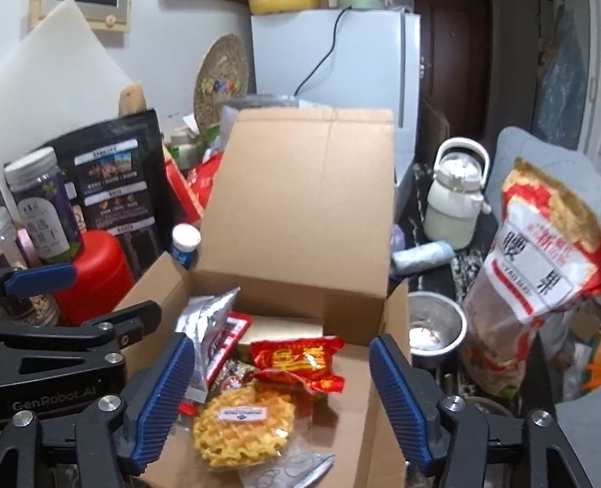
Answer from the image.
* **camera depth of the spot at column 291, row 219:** 375 mm
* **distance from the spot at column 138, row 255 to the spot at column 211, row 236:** 111 mm
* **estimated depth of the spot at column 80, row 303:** 285 mm
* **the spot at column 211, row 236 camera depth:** 383 mm
